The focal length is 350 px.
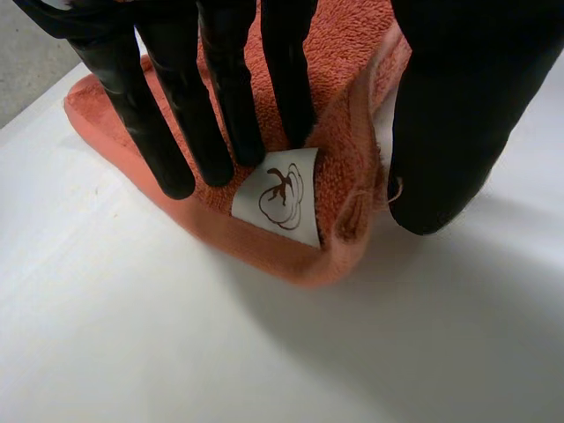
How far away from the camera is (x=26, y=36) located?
58.4 centimetres

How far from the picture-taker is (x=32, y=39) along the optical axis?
589 mm

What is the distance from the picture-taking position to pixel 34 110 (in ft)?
1.837

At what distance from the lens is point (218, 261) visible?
15.2 cm

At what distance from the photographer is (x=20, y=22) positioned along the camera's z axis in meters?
0.573

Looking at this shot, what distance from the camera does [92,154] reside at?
0.285 metres

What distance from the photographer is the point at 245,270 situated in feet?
0.477

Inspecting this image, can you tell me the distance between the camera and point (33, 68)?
60.4 centimetres

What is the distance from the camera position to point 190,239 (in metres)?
0.166
